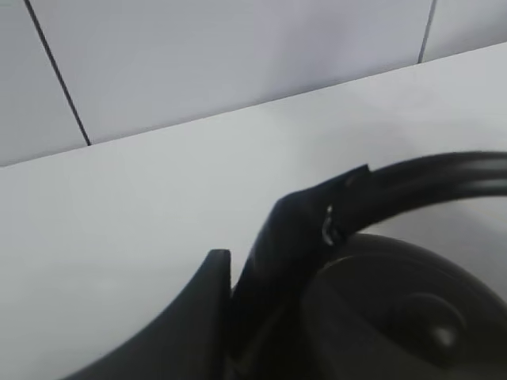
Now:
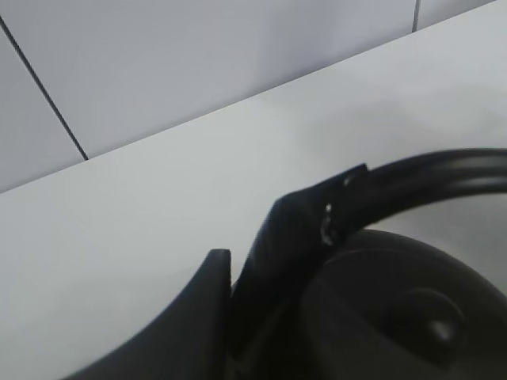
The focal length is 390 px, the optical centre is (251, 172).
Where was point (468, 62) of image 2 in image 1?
[467, 98]
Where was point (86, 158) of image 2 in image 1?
[89, 144]
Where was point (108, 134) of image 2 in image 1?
[114, 123]
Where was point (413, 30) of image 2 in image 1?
[419, 61]
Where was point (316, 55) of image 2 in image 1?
[323, 73]
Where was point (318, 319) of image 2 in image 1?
on the gripper
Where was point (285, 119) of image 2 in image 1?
[287, 130]
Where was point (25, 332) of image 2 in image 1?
[10, 305]
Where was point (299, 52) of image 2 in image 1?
[308, 68]
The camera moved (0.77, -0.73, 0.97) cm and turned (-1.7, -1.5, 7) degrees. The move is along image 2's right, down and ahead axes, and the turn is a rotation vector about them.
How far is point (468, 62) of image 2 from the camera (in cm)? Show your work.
Match in image 1: (467, 98)
Lens distortion: small
Corrected for the turn = (467, 98) rotated by (1.7, 1.5, -7) degrees = (470, 58)
Parallax in y = 58 − 62 = -4 px, too small to triangulate
Depth ≈ 41.6 cm
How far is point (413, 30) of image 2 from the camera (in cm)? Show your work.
Match in image 1: (419, 61)
Lens distortion: small
Corrected for the turn = (419, 61) rotated by (1.7, 1.5, -7) degrees = (417, 26)
Parallax in x = 417 − 413 = 4 px, too small to triangulate
Depth ≈ 49.7 cm
